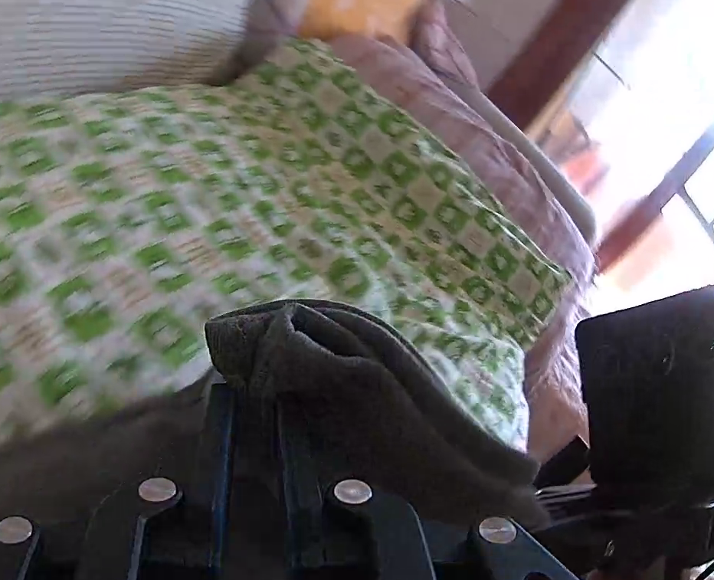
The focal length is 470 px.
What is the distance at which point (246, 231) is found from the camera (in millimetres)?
404

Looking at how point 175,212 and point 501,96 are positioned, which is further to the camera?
point 501,96

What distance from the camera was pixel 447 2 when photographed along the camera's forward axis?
58.11 inches

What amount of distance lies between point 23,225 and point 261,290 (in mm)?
187

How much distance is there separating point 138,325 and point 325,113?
435 millimetres

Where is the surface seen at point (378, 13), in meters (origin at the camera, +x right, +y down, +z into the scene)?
(0.077, -0.626, 0.952)

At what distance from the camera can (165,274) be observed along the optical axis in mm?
316

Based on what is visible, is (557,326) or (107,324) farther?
(557,326)

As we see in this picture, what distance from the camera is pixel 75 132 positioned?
332mm

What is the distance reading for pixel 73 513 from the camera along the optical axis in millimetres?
175

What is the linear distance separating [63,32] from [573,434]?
3.093 ft

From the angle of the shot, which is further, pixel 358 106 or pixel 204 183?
pixel 358 106

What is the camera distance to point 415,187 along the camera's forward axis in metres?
0.610

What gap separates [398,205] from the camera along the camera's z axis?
610 millimetres

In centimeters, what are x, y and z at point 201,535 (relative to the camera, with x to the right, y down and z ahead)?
(-2.3, 4.0, 6.6)

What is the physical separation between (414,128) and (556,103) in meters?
1.301

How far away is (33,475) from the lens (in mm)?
173

